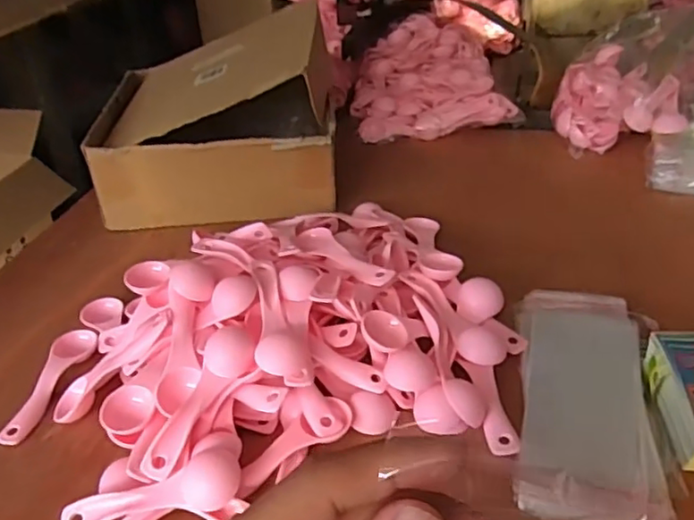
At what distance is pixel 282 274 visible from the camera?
0.485 m

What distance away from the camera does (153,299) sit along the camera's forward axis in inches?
20.27

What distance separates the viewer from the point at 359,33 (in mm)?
1040

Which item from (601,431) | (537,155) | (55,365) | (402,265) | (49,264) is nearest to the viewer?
(601,431)

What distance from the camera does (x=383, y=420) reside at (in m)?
0.443

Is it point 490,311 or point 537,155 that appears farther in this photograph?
point 537,155

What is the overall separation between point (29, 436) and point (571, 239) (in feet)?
1.809

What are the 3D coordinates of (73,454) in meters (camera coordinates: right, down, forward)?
(-0.200, 0.143, 0.445)

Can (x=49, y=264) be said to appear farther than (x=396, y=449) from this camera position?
Yes

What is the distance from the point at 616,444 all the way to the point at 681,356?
81mm

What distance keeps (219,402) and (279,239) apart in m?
0.180

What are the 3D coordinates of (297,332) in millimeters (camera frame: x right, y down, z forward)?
(-37, 54, 459)

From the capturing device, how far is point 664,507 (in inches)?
14.75

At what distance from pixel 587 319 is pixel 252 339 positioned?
0.906 ft

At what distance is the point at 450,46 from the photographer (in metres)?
1.040

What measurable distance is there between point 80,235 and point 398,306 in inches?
15.96

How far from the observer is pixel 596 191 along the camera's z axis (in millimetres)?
747

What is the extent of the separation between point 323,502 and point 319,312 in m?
0.344

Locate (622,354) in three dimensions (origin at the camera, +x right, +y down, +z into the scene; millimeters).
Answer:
(209, 72, 482)

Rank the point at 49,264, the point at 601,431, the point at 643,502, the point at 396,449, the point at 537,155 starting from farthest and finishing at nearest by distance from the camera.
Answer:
the point at 537,155 > the point at 49,264 > the point at 601,431 > the point at 643,502 > the point at 396,449

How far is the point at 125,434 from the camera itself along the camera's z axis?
0.412m

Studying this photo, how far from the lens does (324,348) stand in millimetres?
475

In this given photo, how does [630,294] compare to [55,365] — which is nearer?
[55,365]
